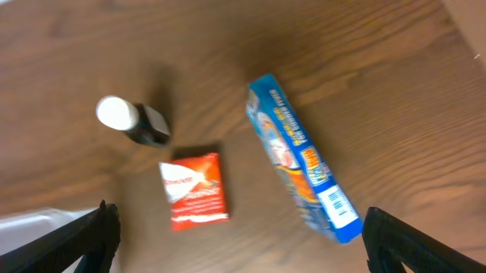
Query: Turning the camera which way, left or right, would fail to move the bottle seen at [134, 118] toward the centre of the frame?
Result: Right
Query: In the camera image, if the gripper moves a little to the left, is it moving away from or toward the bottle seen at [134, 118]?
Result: Toward
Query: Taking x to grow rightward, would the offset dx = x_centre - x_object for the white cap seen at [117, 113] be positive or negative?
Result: Positive
